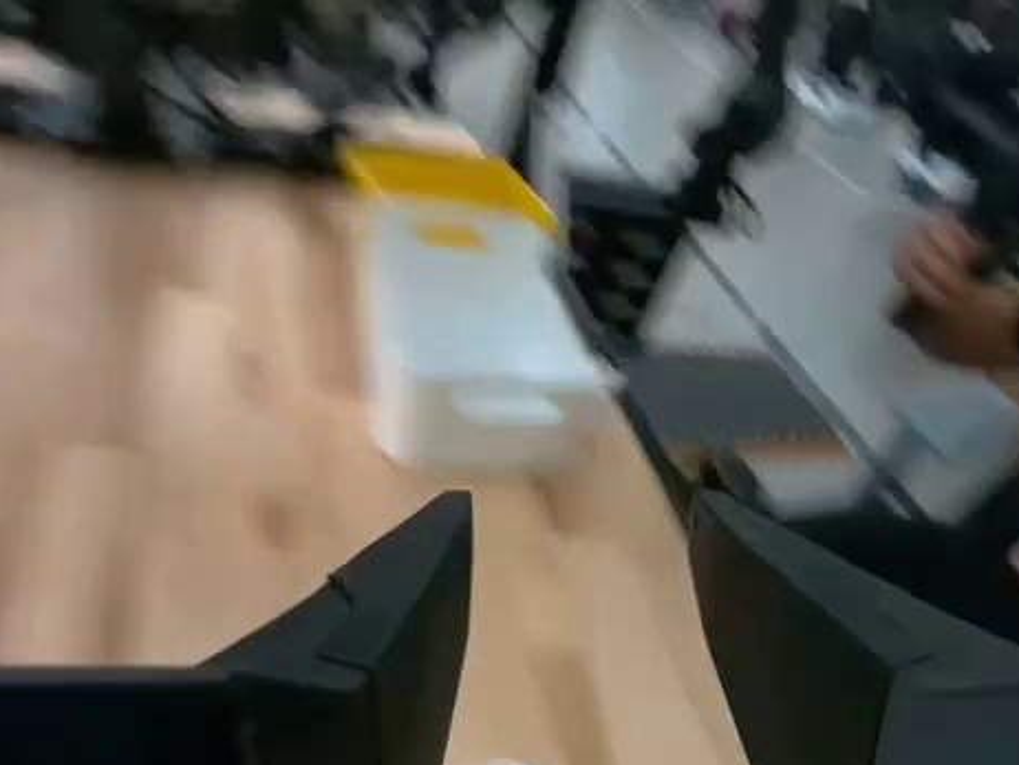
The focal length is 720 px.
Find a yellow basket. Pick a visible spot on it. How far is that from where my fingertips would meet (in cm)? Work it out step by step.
Where the fingertips would meet: at (594, 529), depth ≈ 11.0 cm
Yellow basket: at (481, 184), depth ≈ 65.7 cm
Forward = object depth - fingertip depth = 65.7 - 11.0 = 54.7 cm
Right of the fingertips ≈ -5.3 cm
Down from the fingertips ≈ -22.2 cm
Distance = √(forward² + right² + down²) = √(54.7² + (-5.3)² + (-22.2)²) = 59.3 cm
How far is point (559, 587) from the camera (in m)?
0.42
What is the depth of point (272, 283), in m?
0.55
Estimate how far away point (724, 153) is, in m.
0.83
